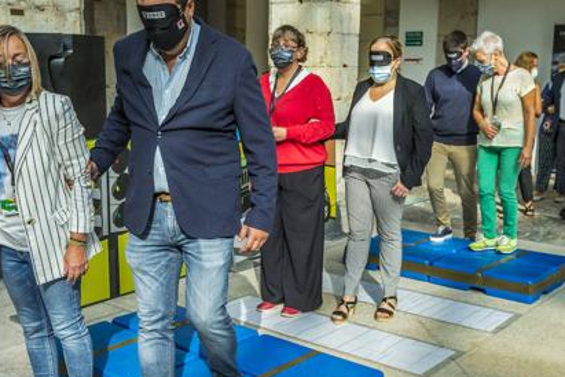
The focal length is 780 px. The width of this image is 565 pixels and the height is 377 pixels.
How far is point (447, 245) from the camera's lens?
663 centimetres

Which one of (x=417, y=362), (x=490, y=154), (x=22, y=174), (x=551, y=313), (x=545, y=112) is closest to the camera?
(x=22, y=174)

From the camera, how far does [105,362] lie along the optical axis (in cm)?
392

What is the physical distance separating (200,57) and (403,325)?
9.01 feet

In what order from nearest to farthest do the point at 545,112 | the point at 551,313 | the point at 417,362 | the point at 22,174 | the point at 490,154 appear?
the point at 22,174 < the point at 417,362 < the point at 551,313 < the point at 490,154 < the point at 545,112

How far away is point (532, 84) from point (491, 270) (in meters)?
1.60

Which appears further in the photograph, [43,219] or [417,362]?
[417,362]

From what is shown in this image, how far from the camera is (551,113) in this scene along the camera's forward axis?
10.3 metres

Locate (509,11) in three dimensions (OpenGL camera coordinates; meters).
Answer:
(3.43, 2.67, -11.97)

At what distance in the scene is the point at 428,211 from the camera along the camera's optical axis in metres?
8.94

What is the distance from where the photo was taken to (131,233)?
3.11m

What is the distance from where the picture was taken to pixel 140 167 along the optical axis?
3.06 meters

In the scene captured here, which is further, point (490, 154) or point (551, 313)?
point (490, 154)

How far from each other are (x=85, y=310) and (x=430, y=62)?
8.78m

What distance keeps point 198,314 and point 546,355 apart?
7.99 feet

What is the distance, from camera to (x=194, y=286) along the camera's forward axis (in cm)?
312

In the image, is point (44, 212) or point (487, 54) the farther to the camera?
point (487, 54)

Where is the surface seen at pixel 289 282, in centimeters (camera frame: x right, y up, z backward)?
(5, -63, -521)

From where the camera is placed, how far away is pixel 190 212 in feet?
9.84

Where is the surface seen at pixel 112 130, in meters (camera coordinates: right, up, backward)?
(-0.75, 0.26, -3.40)

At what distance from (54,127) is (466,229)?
464 cm

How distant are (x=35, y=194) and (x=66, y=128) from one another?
311mm

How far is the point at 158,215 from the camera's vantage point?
306 centimetres
